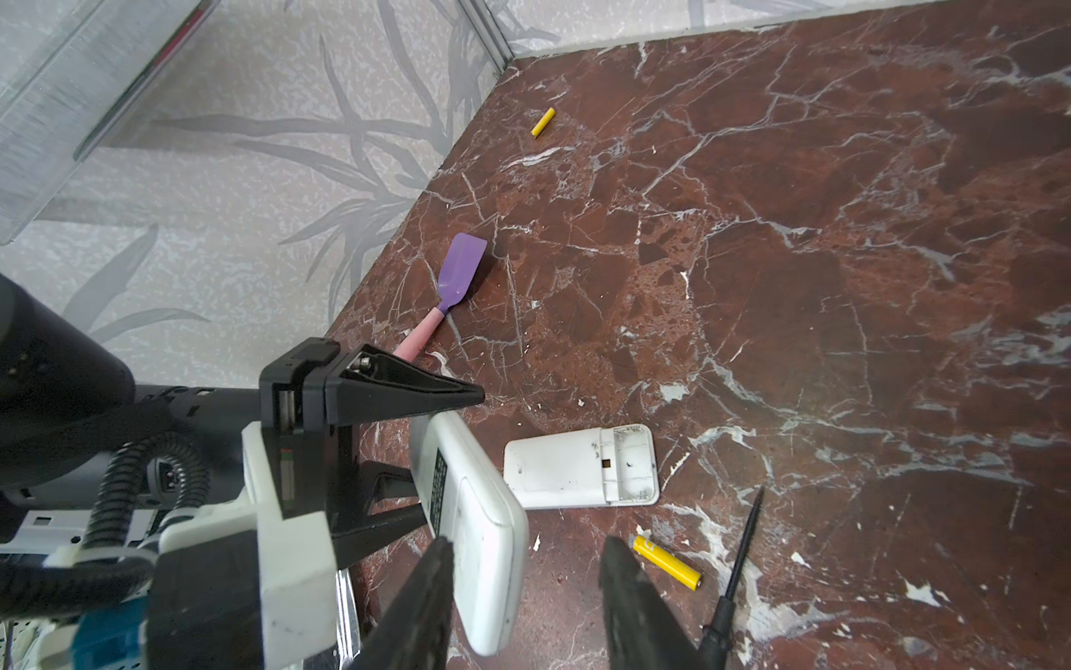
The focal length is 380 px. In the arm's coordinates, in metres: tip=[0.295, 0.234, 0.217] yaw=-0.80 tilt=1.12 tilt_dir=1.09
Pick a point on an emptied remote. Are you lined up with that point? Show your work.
Emptied remote: at (578, 467)
Where the gripper would land, going straight down: (687, 575)
Offset right in the image ≈ -0.064 m
Offset up in the image ≈ 0.069 m
Image right, in the arm's axes = (cos(yaw), sin(yaw)) = (cos(-0.80), sin(-0.80)) = (0.697, -0.717)
Image up, in the arm's axes = (-sin(yaw), cos(yaw)) = (0.717, 0.697)
Move = offset right × image right + offset up × image up = -0.064 × (0.697, -0.717) + 0.069 × (0.717, 0.697) = (0.005, 0.094) m
Goal = tip + move = (0.295, 0.234) + (0.005, 0.094) = (0.300, 0.328) m
Length of the move = √(0.005² + 0.094²) = 0.094 m
Lined up (within 0.02 m)? 0.094 ≥ 0.02, so no
